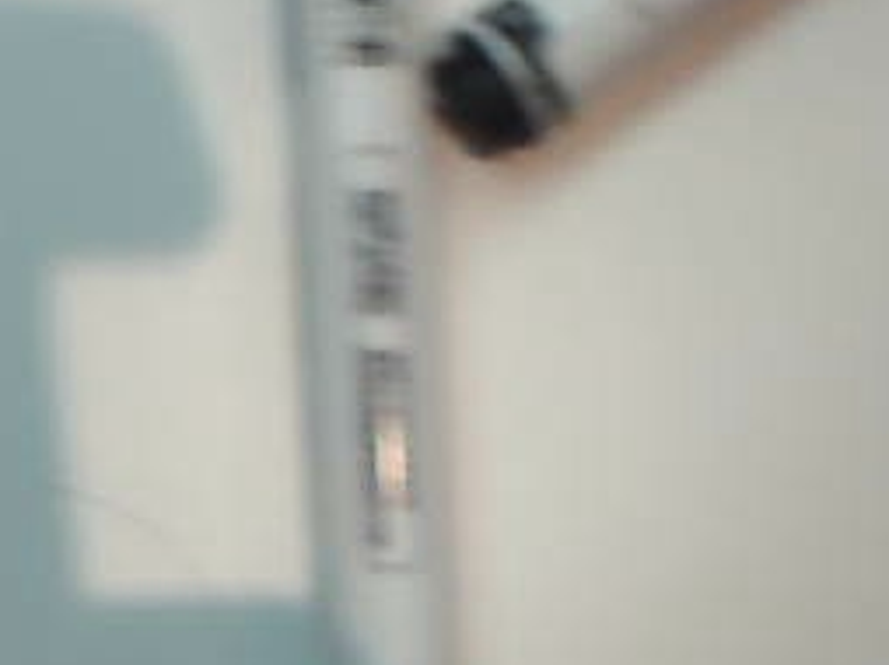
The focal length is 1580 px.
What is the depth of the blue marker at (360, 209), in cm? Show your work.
Physical size ≈ 1.5 cm
Edges: (294, 214), (423, 206)
Size in pixels = sqrt((423 - 294)^2 + (214 - 206)^2) = 129 px
Depth = focal length * physical size / size in pixels = 1580 * 1.5 / 129 = 18.4 cm
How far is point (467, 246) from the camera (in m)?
0.187
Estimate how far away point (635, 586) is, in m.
0.192
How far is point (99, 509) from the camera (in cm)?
18.3
